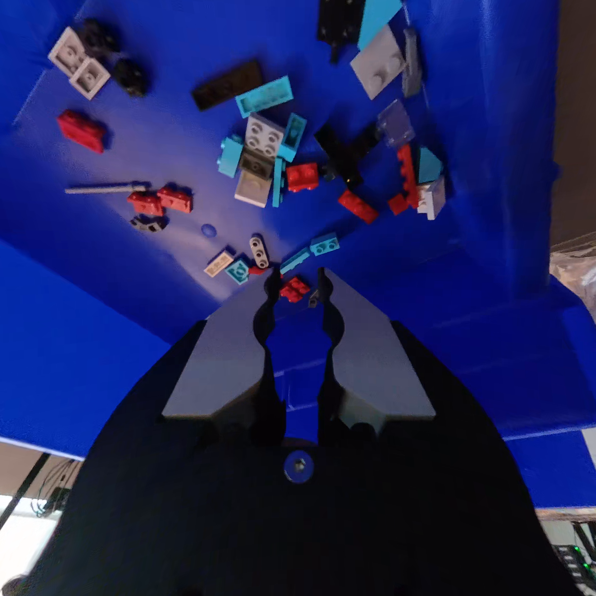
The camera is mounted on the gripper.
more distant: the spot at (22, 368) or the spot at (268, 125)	the spot at (22, 368)
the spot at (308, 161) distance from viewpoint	12.9 centimeters
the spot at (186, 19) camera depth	9.6 centimeters
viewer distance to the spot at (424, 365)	7.7 centimeters
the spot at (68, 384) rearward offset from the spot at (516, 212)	8.5 centimeters
